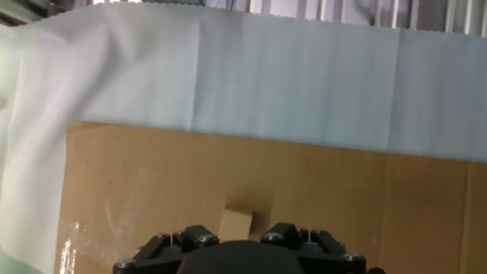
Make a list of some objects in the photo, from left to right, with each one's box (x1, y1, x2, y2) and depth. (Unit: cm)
1. white cloth: [0, 3, 487, 273], 38.1 cm
2. brown cardboard sheet: [56, 123, 487, 274], 37.4 cm

